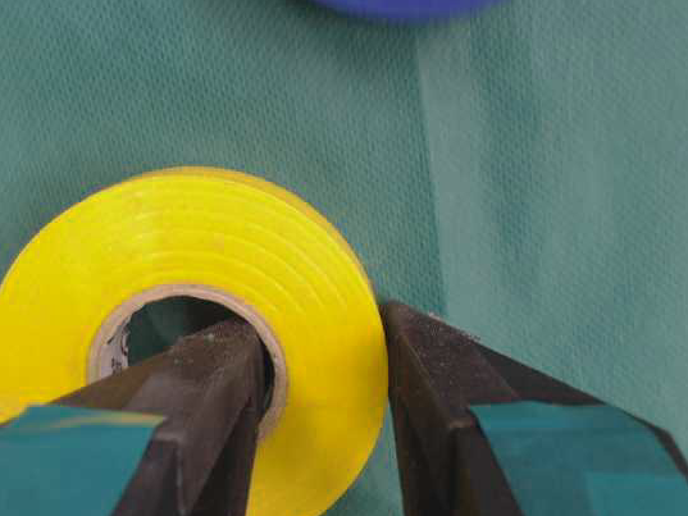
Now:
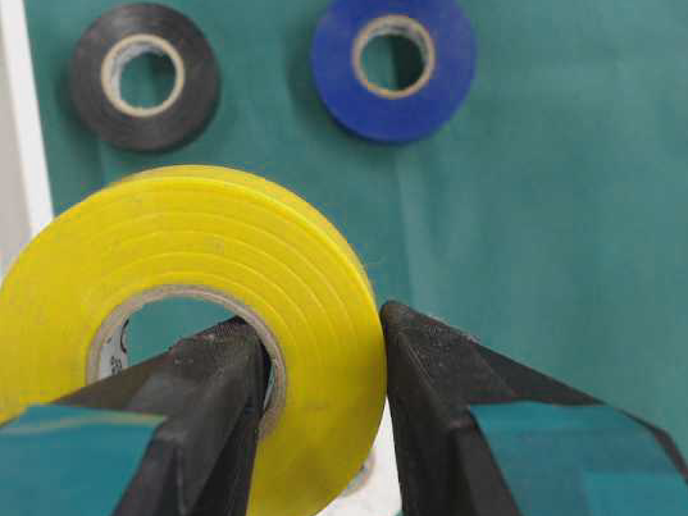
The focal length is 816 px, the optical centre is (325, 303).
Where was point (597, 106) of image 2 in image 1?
out of view
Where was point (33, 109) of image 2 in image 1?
out of view
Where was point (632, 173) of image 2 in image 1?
out of view
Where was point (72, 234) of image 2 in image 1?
moved
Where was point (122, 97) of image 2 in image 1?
out of view
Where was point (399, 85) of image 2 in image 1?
out of view
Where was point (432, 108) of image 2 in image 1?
out of view
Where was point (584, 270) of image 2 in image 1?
out of view
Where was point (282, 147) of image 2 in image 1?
[132, 19]
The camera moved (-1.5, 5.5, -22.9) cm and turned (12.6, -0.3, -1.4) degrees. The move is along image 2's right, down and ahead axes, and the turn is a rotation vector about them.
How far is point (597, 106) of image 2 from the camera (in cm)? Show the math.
Match in image 1: out of view, so can't triangulate
Depth ≈ 39.3 cm
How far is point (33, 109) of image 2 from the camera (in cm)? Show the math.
Match in image 1: out of view, so can't triangulate
Depth ≈ 35.4 cm
